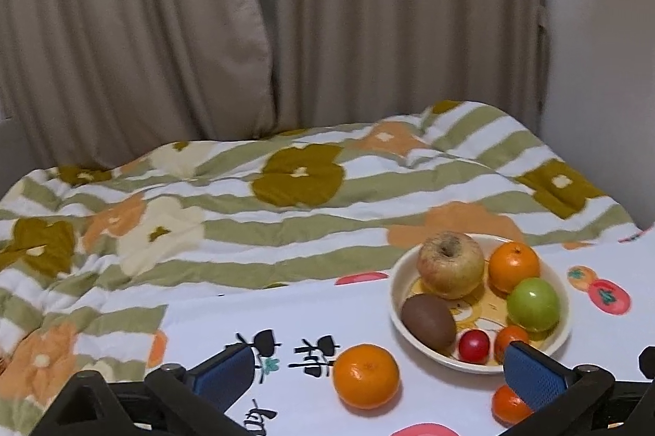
The estimated width of the orange @ (364, 372) is 6 cm.
The striped quilt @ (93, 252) sits 81 cm from the camera.
The orange @ (364, 372) has a depth from the camera of 31 cm.
The camera sees the green apple @ (533, 304) at a depth of 36 cm.
